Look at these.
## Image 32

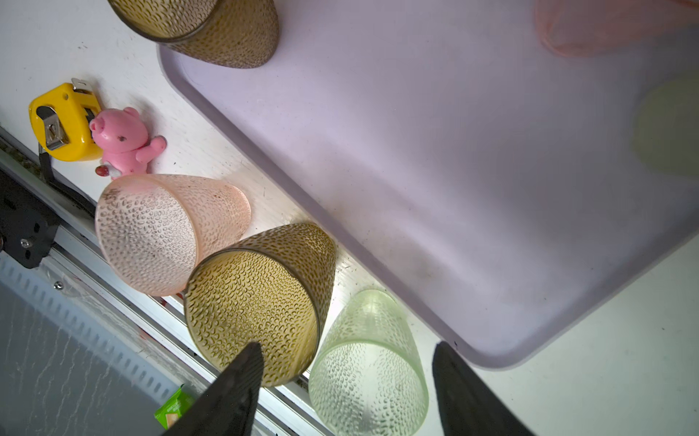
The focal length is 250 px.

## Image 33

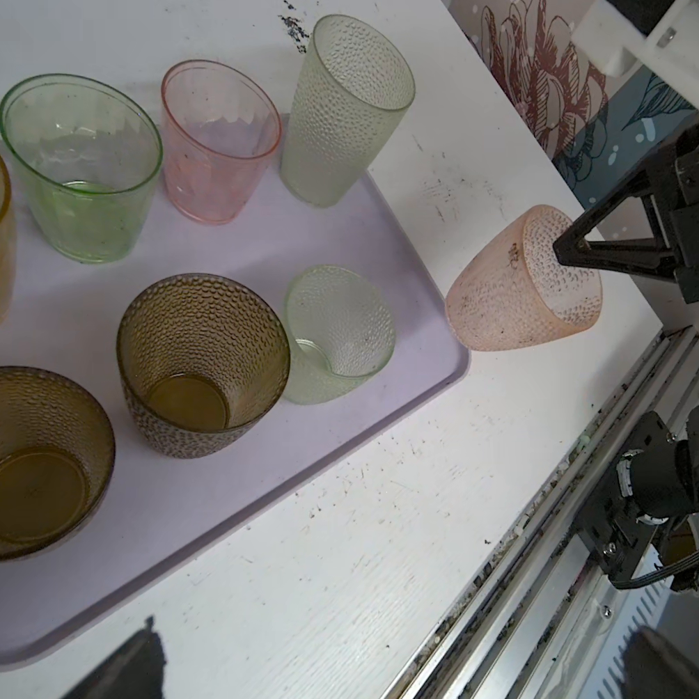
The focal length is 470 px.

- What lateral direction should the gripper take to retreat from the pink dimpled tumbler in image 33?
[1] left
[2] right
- 2
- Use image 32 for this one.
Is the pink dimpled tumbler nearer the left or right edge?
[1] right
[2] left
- 1
